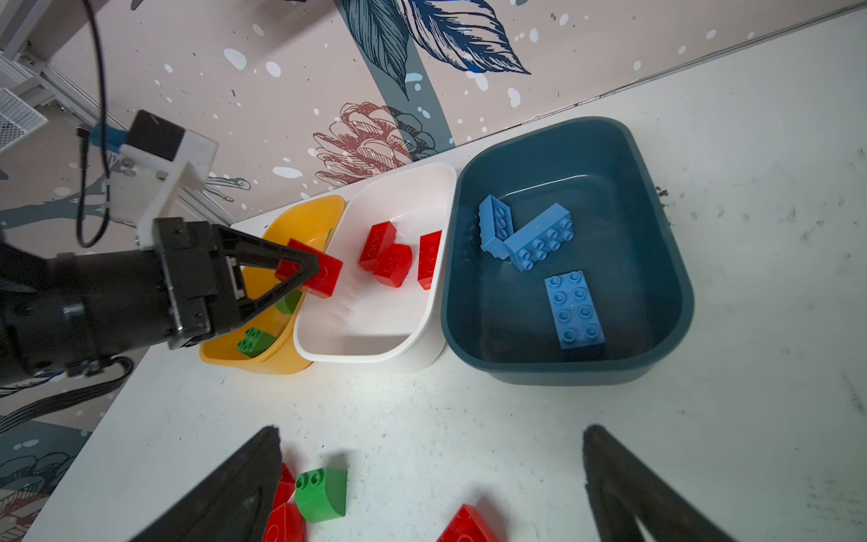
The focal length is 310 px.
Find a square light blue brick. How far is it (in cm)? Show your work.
Location: (573, 309)
Edges: (565, 273), (583, 346)
Span in pixels = sqrt((583 - 565)^2 + (346 - 273)^2) = 75 px
Real span ≈ 6.1 cm
Distance = focal length * real span / span in pixels = 310 * 6.1 / 75 = 25.2 cm
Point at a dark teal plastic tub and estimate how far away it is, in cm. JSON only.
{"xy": [576, 164], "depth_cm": 33.4}
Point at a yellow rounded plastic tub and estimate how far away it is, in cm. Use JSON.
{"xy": [311, 219], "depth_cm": 49.6}
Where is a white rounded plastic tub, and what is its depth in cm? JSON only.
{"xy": [377, 326], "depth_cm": 35.5}
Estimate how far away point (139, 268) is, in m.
0.176
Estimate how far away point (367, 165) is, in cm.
60.9
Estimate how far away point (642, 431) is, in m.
0.205
